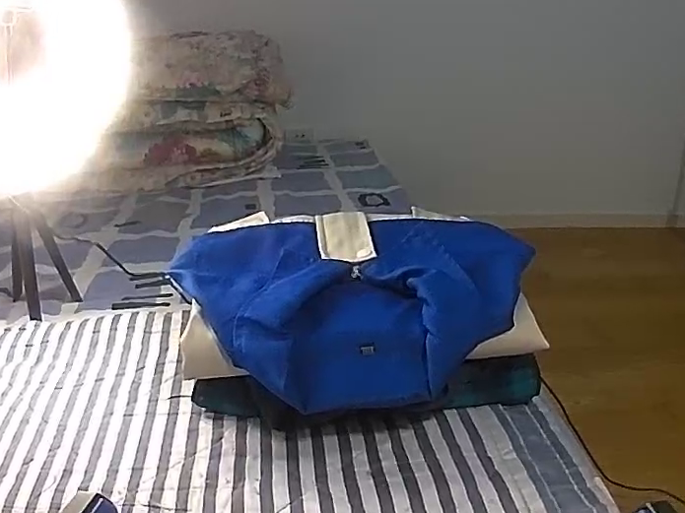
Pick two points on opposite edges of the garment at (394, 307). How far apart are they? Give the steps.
Physical size ≈ 26.5 cm
Opposite edges: (209, 325), (517, 296)
Apparent size = √((517 - 209)² + (325 - 296)²) = 309 px
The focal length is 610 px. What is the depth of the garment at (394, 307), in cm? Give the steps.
Depth = focal length × physical size / apparent size = 610 × 26.5 / 309 = 52.3 cm
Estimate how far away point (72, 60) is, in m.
0.676
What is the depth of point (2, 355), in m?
0.632
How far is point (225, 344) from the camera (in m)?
0.483
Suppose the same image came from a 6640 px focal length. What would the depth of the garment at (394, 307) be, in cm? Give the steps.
Depth = focal length × physical size / apparent size = 6640 × 26.5 / 309 = 569.4 cm
